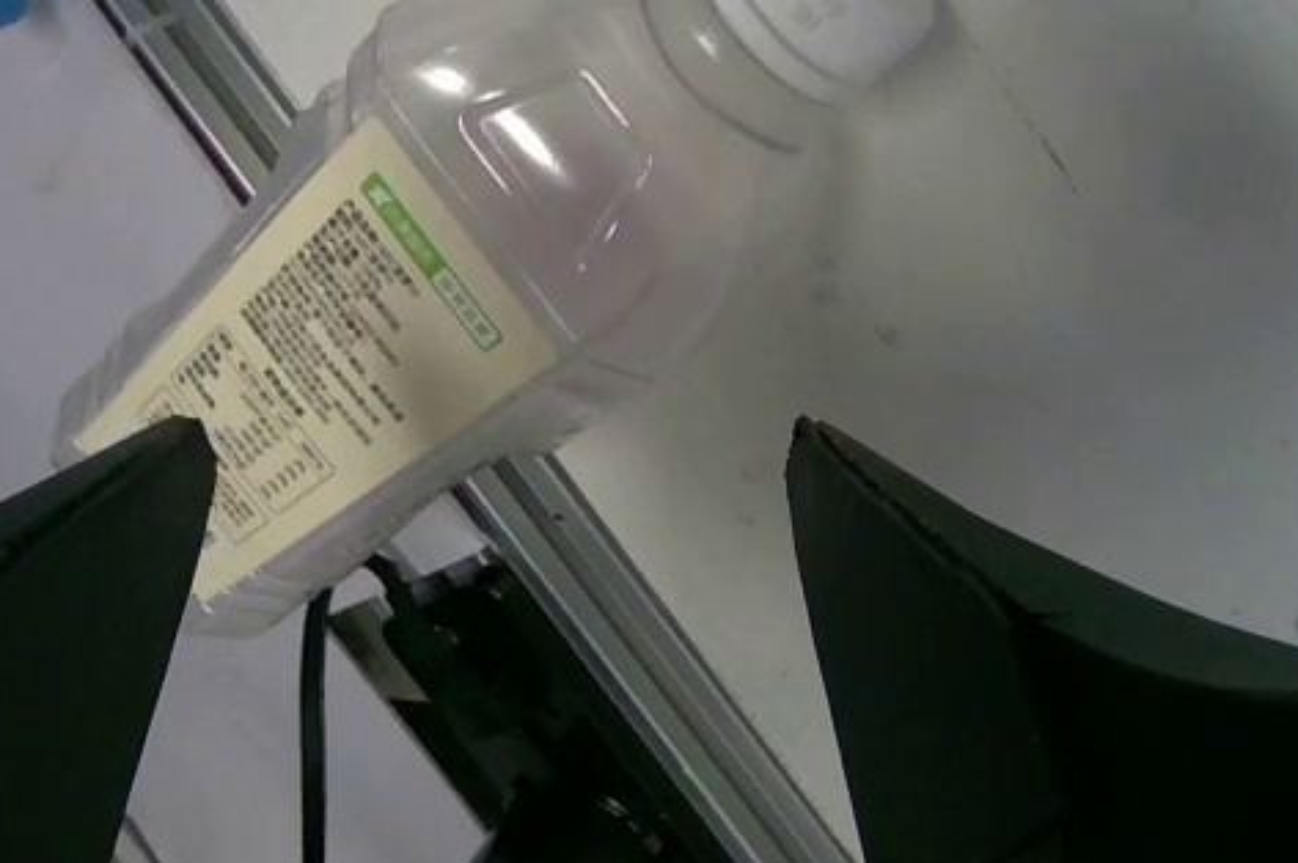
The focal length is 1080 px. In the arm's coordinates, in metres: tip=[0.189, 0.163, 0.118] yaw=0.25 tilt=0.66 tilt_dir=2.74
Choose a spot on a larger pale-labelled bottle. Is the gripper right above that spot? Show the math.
Larger pale-labelled bottle: pixel (504, 223)
Where the gripper would land: (632, 326)
Offset right in the image ≈ -0.022 m
Offset up in the image ≈ 0.016 m
Image right, in the arm's axes = (cos(yaw), sin(yaw)) = (cos(0.25), sin(0.25)) = (0.969, 0.247)
Image up, in the arm's axes = (-sin(yaw), cos(yaw)) = (-0.247, 0.969)
Move = offset right × image right + offset up × image up = -0.022 × (0.969, 0.247) + 0.016 × (-0.247, 0.969) = (-0.025, 0.010) m
Goal = tip + move = (0.189, 0.163) + (-0.025, 0.010) = (0.164, 0.173) m
Length of the move = √((-0.025)² + 0.010²) = 0.027 m
Lined up (within 0.02 m)? 0.027 ≥ 0.02, so no
